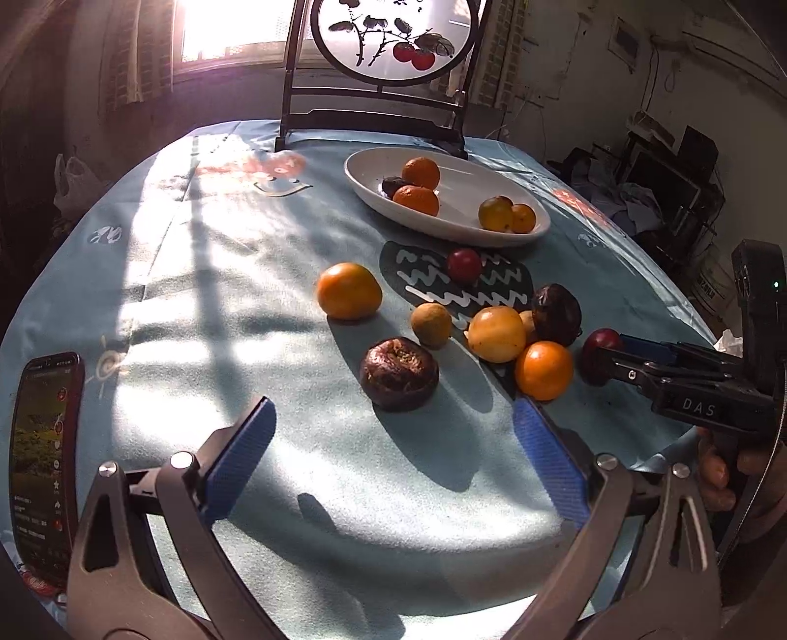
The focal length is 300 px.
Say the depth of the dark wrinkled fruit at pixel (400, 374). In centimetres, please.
Its depth is about 14.9 cm.
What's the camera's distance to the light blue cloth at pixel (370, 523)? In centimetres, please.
Approximately 11.2 cm.
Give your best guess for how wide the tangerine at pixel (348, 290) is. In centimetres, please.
Roughly 4.2 cm.
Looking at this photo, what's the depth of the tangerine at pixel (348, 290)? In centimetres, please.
Approximately 18.2 cm.
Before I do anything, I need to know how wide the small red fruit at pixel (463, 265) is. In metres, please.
I'd say 0.030 m.
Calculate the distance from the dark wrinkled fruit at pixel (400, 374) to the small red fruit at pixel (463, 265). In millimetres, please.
approx 125 mm
